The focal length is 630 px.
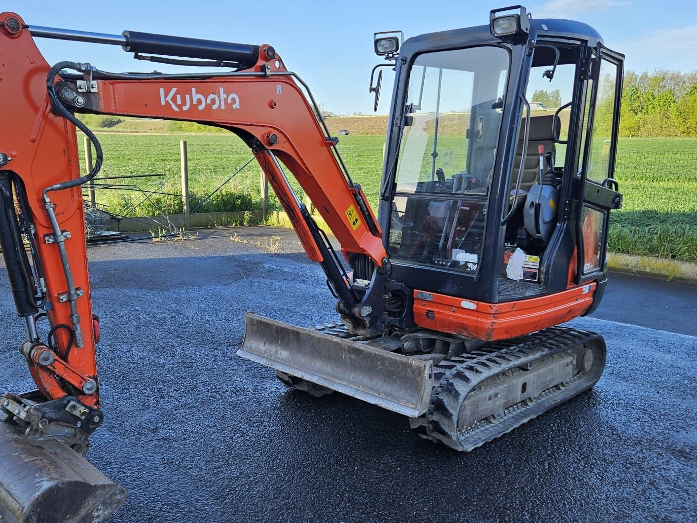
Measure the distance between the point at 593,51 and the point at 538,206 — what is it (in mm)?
1203

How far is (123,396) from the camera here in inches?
199

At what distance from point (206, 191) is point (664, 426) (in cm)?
1295

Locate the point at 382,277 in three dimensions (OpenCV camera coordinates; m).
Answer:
(0.25, 0.13, 4.85)

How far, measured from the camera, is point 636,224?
12583mm

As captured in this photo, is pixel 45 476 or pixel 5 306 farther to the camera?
pixel 5 306

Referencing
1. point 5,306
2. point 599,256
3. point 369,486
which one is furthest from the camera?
point 5,306

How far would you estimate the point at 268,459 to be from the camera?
13.7 ft

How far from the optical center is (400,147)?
17.0ft

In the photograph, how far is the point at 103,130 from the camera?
198 feet

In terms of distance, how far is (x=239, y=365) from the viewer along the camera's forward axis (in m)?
5.92

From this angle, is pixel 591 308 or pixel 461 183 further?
pixel 591 308

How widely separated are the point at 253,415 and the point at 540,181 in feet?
9.55

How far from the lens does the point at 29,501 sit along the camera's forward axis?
2586 mm

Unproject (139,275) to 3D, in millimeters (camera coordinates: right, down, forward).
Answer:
(-3246, 217, 9601)

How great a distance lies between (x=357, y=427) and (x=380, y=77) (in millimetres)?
2733

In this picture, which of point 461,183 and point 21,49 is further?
point 461,183

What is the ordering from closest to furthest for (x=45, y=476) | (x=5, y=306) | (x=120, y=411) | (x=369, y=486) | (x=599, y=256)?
(x=45, y=476) < (x=369, y=486) < (x=120, y=411) < (x=599, y=256) < (x=5, y=306)

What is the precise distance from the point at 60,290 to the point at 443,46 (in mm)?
3211

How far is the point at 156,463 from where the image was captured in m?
4.04

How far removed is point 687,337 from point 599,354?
2215 millimetres

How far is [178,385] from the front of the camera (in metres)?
5.36

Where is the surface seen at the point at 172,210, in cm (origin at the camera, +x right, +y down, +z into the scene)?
(-410, -119, 1453)
